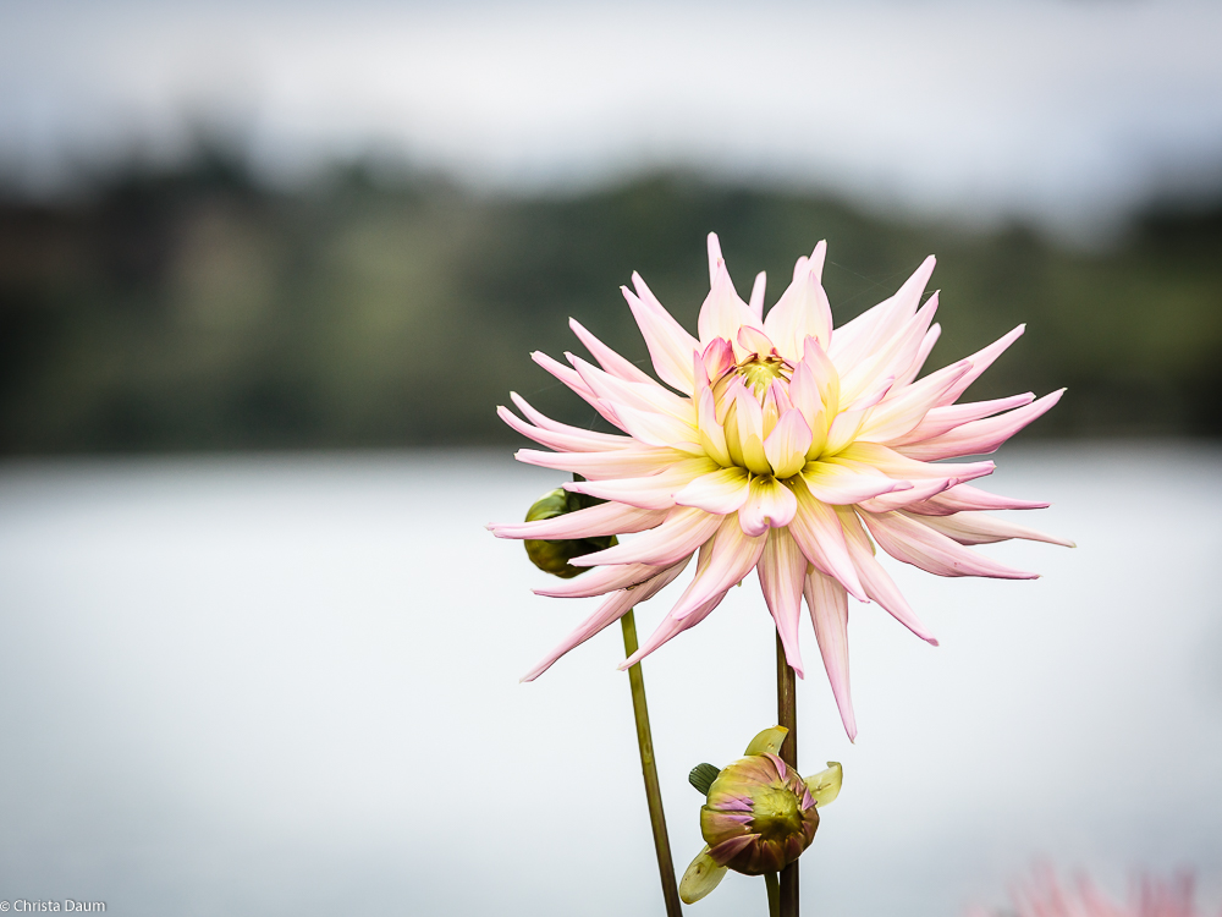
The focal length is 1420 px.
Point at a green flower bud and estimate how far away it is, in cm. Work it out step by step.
Position in the image: (755, 814)
Edge pixels: (680, 896), (829, 762)
Apparent span = √((829 - 680)² + (896 - 762)²) = 200 px
Physical span ≈ 4.2 cm
Distance from the camera = focal length · physical span / apparent span = 1420 · 4.2 / 200 = 29.8 cm
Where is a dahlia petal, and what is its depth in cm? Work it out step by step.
Position in the image: (932, 549)
Edge pixels: (865, 523), (1035, 578)
Apparent span = √((1035 - 865)² + (578 - 523)²) = 179 px
Physical span ≈ 3.9 cm
Distance from the camera = focal length · physical span / apparent span = 1420 · 3.9 / 179 = 30.9 cm
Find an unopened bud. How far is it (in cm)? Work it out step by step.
Position in the image: (565, 547)
Edge pixels: (562, 488), (562, 578)
Apparent span = 578 - 488 = 90 px
Physical span ≈ 2.2 cm
Distance from the camera = focal length · physical span / apparent span = 1420 · 2.2 / 90 = 34.7 cm
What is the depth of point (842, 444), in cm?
32.2
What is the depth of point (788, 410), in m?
0.311
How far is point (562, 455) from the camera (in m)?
0.314
